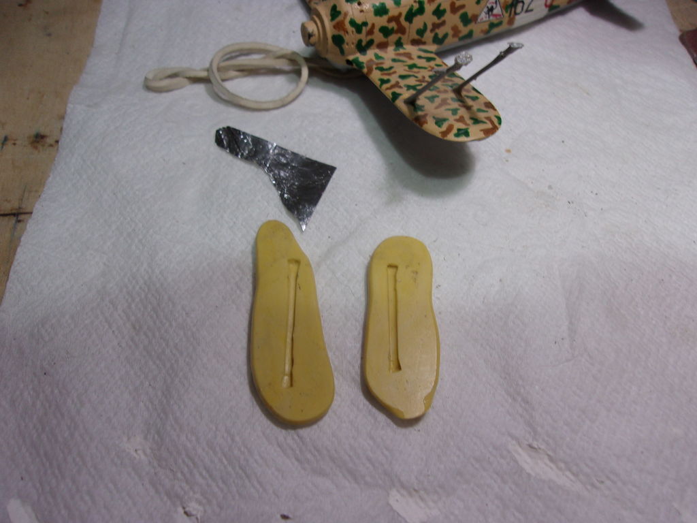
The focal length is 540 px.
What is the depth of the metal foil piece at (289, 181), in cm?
17.7
